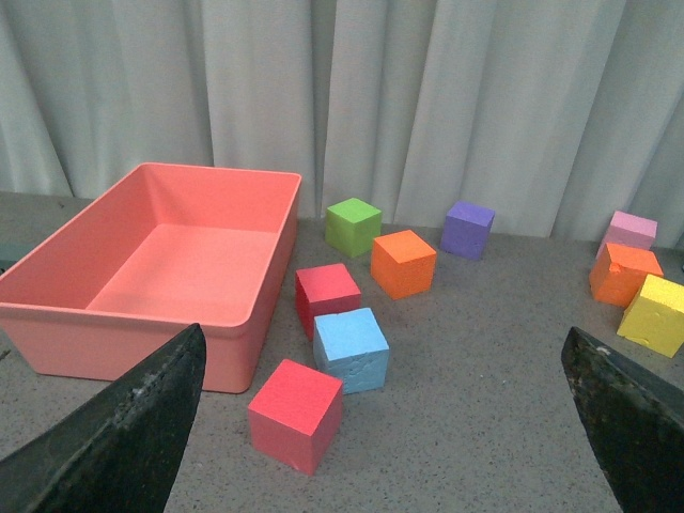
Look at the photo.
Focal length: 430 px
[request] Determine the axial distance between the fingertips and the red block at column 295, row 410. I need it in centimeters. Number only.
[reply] 15.5
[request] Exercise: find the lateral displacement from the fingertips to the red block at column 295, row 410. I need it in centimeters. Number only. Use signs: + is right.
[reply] -4.7
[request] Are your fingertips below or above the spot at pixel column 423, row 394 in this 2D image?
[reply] above
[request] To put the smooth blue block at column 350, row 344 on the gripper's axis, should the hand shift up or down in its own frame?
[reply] down
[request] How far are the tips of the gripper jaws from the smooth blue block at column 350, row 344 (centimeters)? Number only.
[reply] 31.0
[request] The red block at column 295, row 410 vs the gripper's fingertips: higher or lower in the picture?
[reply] lower
